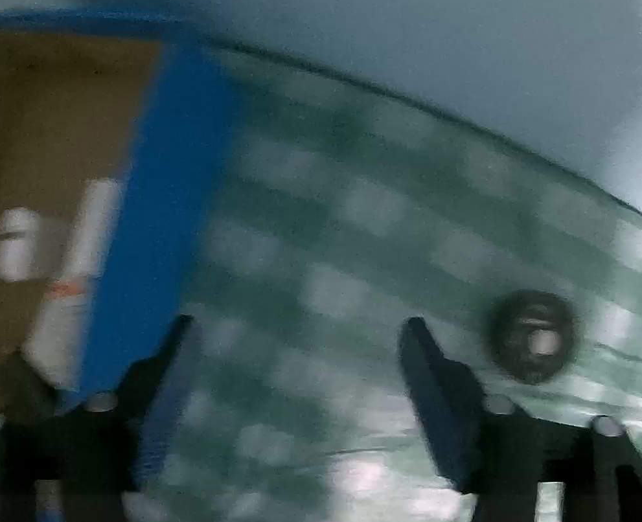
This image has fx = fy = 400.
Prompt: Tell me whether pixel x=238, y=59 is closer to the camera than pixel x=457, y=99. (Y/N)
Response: N

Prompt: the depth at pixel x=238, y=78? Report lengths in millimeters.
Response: I'd say 255 mm.

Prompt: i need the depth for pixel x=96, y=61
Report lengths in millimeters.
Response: That's 223 mm.

